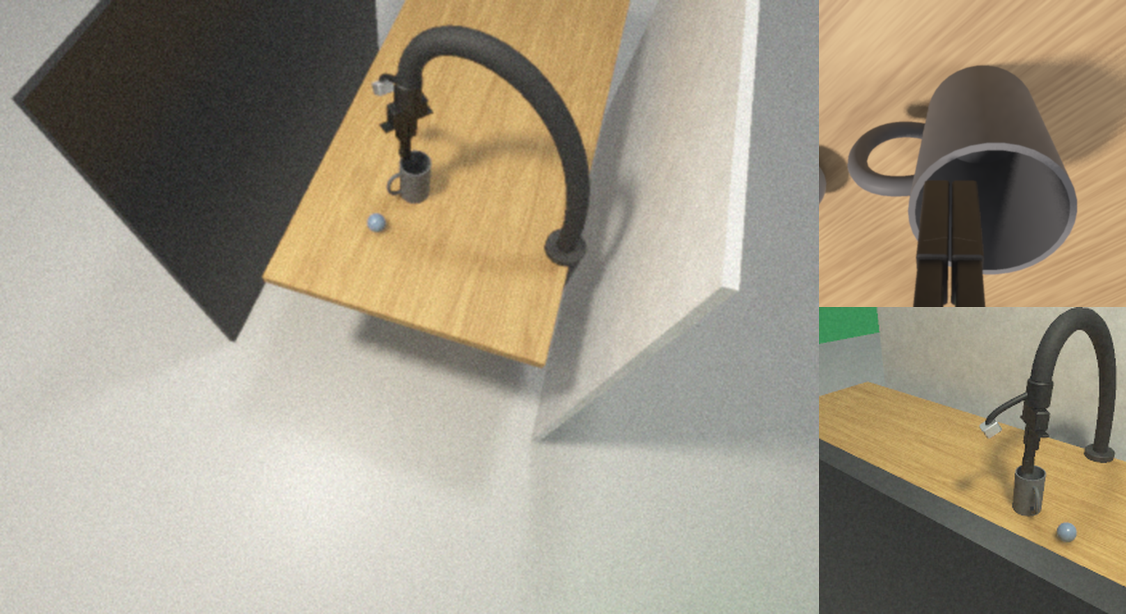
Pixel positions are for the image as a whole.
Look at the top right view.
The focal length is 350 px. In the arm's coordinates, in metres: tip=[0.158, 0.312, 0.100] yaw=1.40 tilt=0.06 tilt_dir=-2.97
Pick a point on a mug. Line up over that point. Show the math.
Mug: at (1005, 179)
Where the gripper would land: (955, 96)
Gap right in the picture ≈ 0.034 m
Gap up in the picture ≈ -0.045 m
Picture right, in the arm's axes = (cos(yaw), sin(yaw)) = (cos(1.40), sin(1.40)) = (0.170, 0.985)
Picture up, in the arm's axes = (-sin(yaw), cos(yaw)) = (-0.985, 0.170)
Move = gap right · picture right + gap up · picture up = 0.034 · (0.170, 0.985) + (-0.045) · (-0.985, 0.170) = (0.050, 0.026) m
New position = tip + move = (0.158, 0.312) + (0.050, 0.026) = (0.208, 0.338) m
Distance to move = √(0.050² + 0.026²) = 0.056 m
Lined up to begin with (within 0.02 m)? 0.056 ≥ 0.02, so no
